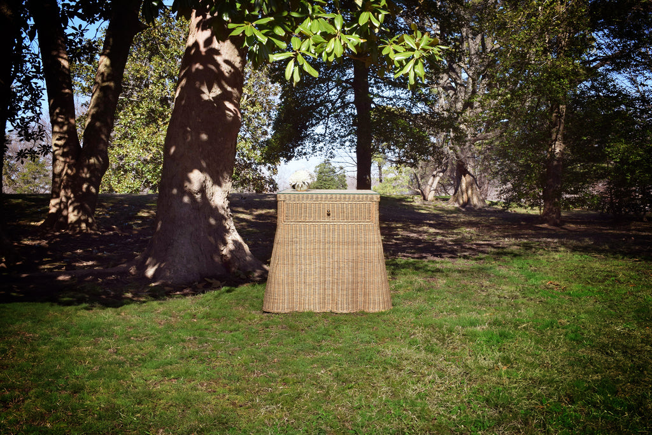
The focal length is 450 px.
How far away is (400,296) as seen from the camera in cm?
632

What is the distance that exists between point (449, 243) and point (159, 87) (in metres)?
15.6

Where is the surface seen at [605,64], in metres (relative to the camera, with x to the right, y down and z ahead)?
(9.94, -5.45, 16.12)

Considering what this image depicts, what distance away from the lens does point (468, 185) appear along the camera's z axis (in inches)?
1106

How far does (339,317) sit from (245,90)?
763 inches

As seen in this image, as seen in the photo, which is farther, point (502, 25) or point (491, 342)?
point (502, 25)

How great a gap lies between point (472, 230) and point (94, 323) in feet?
44.2

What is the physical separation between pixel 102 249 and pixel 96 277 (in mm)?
2970

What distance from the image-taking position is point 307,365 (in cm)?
405

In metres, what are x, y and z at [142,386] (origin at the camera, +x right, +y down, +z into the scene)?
(-1.47, 1.35, 3.65)

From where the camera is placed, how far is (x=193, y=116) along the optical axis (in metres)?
7.23

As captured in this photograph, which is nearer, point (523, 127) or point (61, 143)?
point (61, 143)

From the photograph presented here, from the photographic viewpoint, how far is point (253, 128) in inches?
890

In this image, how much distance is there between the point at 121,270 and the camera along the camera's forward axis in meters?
7.57

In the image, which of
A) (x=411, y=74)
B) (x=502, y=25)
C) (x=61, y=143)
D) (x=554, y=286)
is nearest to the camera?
(x=411, y=74)

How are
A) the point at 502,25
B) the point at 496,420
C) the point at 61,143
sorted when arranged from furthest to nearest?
the point at 502,25, the point at 61,143, the point at 496,420

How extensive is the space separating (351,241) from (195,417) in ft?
9.20

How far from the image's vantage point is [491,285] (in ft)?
23.4

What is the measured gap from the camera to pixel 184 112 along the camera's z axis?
7.27 m

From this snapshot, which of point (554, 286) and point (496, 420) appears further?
point (554, 286)

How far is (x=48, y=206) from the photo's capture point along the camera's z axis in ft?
45.2

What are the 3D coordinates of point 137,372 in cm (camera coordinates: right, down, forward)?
(-162, 133, 390)

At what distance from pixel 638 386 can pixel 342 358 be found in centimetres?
238
